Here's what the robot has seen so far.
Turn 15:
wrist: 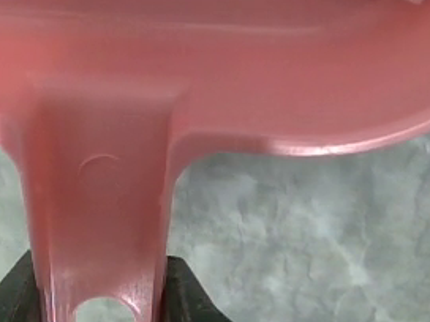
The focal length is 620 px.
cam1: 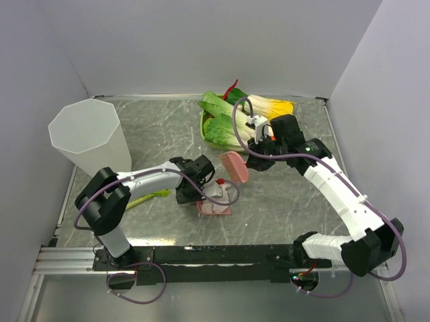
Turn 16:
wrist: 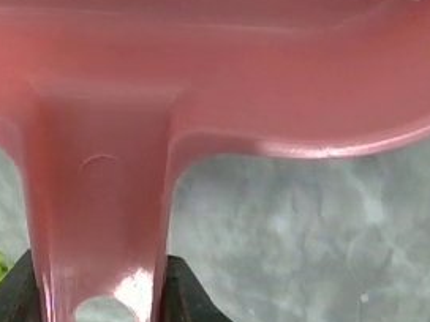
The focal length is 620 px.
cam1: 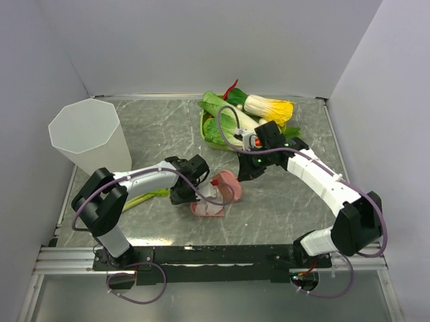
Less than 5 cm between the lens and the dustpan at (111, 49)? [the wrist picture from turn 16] no
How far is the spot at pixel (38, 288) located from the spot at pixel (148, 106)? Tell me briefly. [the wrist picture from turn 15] Best guess: 4.0 cm.
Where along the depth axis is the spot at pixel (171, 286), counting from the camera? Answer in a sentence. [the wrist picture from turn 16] The camera is 11.7 cm from the spot at pixel (171, 286).
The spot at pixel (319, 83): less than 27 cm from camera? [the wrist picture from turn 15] yes
